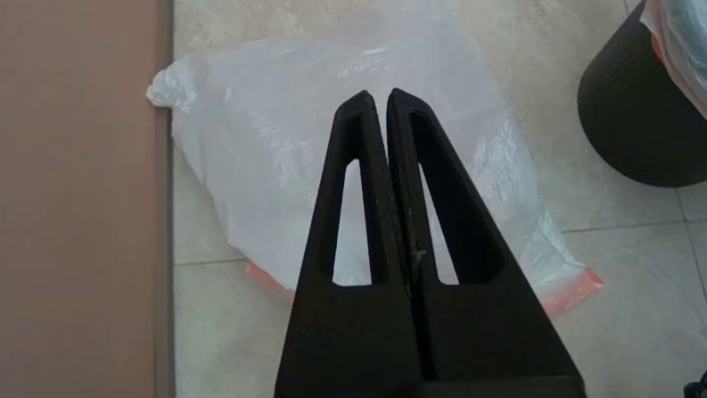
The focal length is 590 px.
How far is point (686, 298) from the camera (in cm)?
66.5
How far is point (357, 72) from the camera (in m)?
0.622
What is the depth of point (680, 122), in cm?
53.4
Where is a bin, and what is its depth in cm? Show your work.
Position in the image: (642, 119)
Opposite edges: (600, 49), (704, 181)
Apparent size = sqrt((704 - 600)^2 + (181 - 49)^2) = 168 px
Physical size: about 18.1 cm
Distance = focal length * physical size / apparent size = 590 * 18.1 / 168 = 63.6 cm
